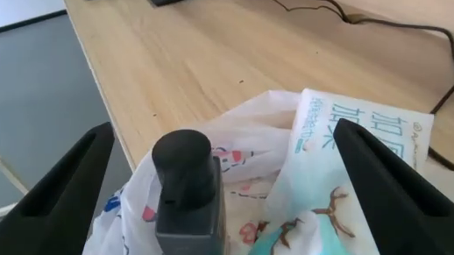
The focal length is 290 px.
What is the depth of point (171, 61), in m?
0.487
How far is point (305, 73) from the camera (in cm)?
43.2
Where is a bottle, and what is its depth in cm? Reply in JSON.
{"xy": [186, 204], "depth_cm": 13.8}
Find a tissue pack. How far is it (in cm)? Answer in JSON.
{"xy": [308, 195], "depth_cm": 17.9}
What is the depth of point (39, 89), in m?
2.132
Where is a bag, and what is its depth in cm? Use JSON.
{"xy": [123, 239], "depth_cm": 19.4}
